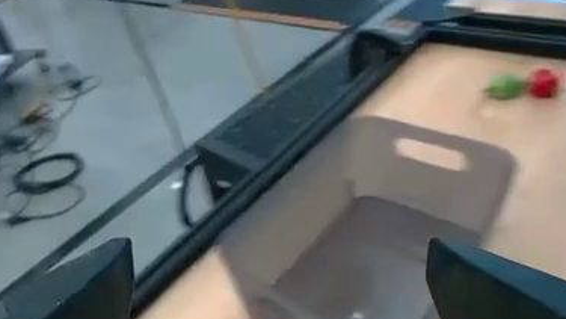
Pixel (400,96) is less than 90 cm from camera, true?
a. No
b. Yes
b
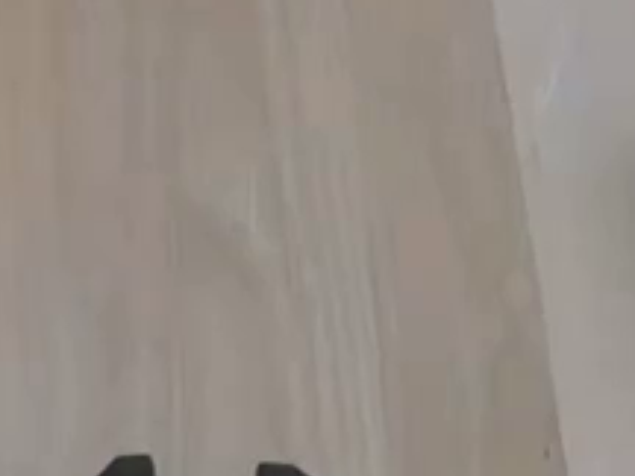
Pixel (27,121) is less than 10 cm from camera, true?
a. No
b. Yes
a
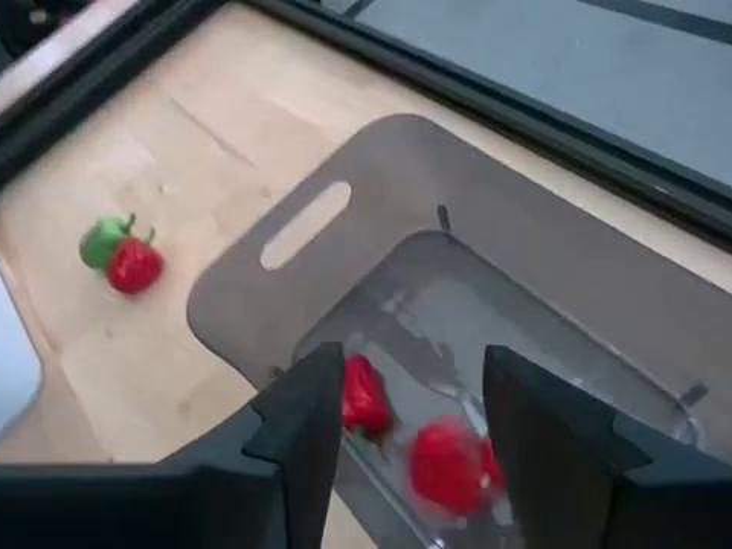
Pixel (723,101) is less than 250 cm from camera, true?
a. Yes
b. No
a
